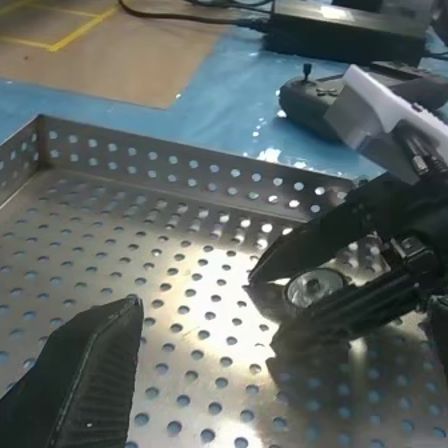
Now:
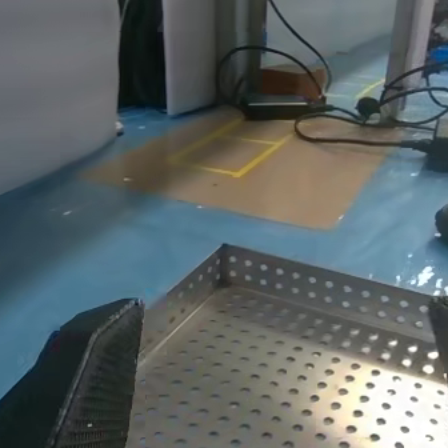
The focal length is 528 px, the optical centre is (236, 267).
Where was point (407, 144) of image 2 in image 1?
[244, 23]
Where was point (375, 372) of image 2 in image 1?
[230, 253]
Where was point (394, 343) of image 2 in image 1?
[247, 222]
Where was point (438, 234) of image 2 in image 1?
[281, 112]
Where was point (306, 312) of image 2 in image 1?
[146, 194]
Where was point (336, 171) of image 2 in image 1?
[169, 47]
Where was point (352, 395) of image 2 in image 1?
[207, 280]
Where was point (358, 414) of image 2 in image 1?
[215, 299]
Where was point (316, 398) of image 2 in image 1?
[167, 286]
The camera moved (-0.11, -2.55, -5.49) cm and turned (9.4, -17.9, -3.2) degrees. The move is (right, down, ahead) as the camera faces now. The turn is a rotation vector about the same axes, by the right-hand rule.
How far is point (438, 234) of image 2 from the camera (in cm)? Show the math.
In image 1: (281, 112)
Lens distortion: small
Corrected for the turn = (281, 112) rotated by (-9.4, 17.9, 3.2) degrees = (460, 202)
Shift in y = 202 − 234 = -32 px
Pixels from centre = 202 − 267 = -65 px
Depth = (focal length × move down − pixels from centre × move ahead) ÷ shift = (528 × (-2.55) − (-65) × (-5.49)) ÷ (-32) = (-1346.4 − 356.85) ÷ (-32) = -1703.25 ÷ (-32) = 53.2 cm
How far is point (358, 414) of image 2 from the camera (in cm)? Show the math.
In image 1: (215, 299)
Lens distortion: small
Corrected for the turn = (215, 299) rotated by (-9.4, 17.9, 3.2) degrees = (381, 395)
Shift in x = 381 − 358 = 23 px
Pixels from centre = 381 − 236 = 145 px
Depth = (focal length × move right − pixels from centre × move ahead) ÷ shift = (528 × (-0.11) − 145 × (-5.49)) ÷ 23 = (-58.08 − (-796.05)) ÷ 23 = 737.97 ÷ 23 = 32.1 cm
